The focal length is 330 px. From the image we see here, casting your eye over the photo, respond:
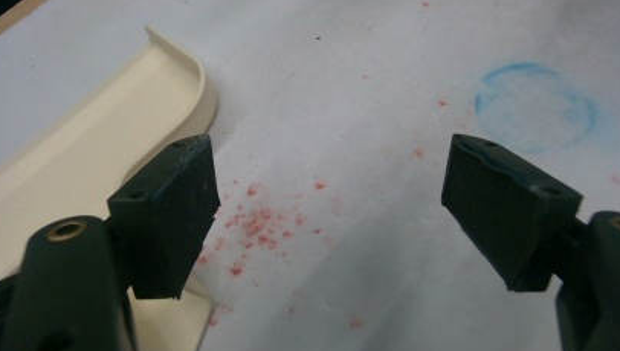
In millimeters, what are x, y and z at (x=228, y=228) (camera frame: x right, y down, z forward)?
(-37, 24, 150)

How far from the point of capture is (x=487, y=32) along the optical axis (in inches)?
6.57

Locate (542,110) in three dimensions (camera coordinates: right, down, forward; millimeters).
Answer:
(100, -28, 140)

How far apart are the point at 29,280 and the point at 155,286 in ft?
0.079

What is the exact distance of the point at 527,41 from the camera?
0.158 metres

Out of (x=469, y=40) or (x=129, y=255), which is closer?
(x=129, y=255)

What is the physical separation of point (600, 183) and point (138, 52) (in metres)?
0.259

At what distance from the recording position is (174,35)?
0.233m

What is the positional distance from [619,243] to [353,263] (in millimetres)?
82

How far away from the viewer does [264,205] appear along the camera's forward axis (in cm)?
15.1

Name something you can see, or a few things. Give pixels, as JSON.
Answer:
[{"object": "faint blue ring", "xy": [536, 107]}]

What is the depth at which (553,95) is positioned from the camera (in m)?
0.142

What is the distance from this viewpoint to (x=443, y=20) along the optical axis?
17.8cm

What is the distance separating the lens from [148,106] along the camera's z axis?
0.200 metres

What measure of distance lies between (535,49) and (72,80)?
28.9 cm

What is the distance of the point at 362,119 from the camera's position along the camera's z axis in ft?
0.526

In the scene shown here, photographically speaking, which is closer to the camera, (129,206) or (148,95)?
(129,206)
